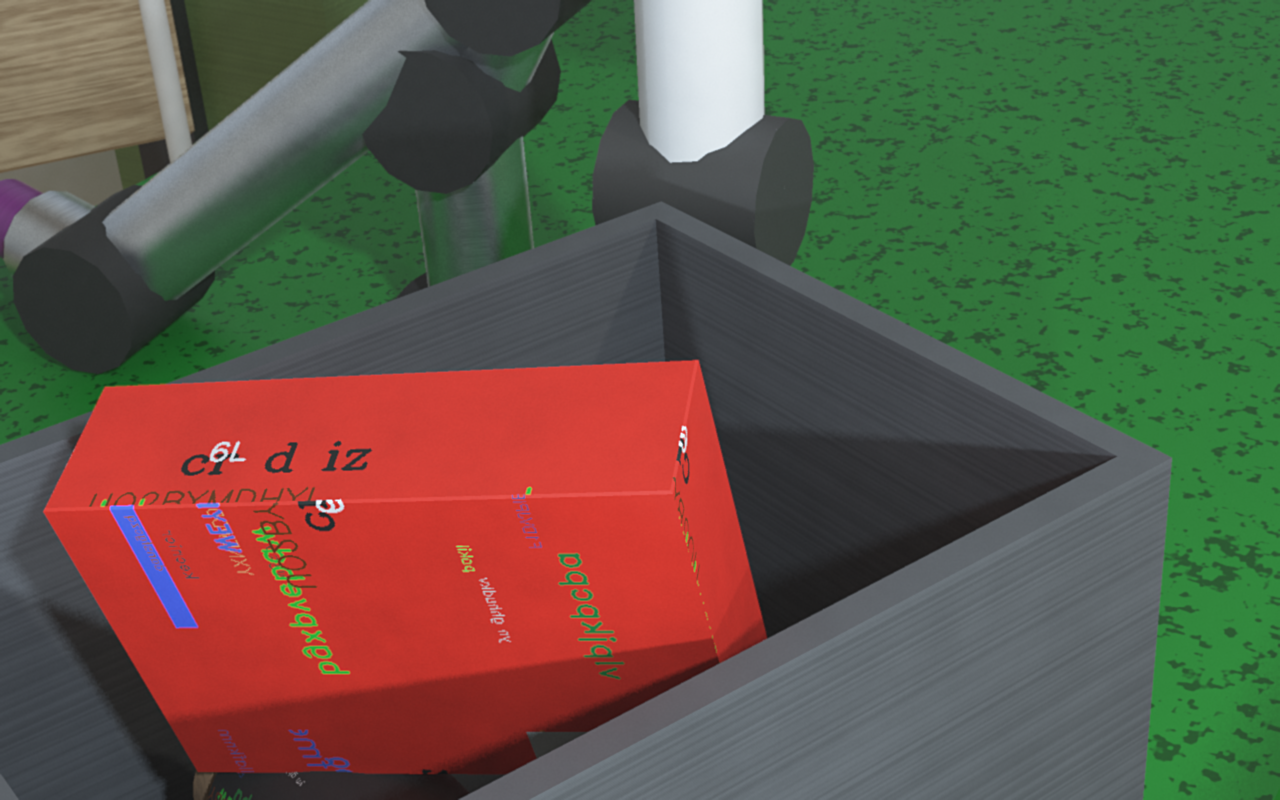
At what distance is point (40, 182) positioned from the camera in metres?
3.15

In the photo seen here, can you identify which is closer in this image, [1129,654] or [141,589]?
[141,589]

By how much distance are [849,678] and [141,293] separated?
28.59 inches

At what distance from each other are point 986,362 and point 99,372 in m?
0.56

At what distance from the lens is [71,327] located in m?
1.24

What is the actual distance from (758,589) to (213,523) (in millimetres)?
361

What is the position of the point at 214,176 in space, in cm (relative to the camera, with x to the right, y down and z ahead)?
(-25.7, -13.5, 118.5)

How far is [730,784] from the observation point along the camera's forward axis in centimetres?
61.2

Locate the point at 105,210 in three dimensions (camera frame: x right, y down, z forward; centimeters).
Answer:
(-34.2, -12.1, 125.8)

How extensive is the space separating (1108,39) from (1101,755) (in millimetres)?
1042

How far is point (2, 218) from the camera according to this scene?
4.230ft

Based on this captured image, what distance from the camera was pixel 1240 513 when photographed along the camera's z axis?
1044 mm

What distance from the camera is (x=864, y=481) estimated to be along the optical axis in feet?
2.72

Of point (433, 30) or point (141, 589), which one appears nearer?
point (141, 589)

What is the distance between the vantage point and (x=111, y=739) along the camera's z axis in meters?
0.82

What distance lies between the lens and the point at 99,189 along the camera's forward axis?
3.20 m

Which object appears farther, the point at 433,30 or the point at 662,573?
the point at 433,30

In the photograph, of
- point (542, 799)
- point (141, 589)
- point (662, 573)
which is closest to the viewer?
point (542, 799)

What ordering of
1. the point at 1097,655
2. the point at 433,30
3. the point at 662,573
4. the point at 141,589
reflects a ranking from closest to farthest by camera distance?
the point at 662,573, the point at 141,589, the point at 1097,655, the point at 433,30

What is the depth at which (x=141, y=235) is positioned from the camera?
121.5cm

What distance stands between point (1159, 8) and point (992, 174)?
1.258ft

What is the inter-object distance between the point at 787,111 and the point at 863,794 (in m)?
0.98

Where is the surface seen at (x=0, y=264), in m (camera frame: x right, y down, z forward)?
(-0.460, -0.097, 1.413)
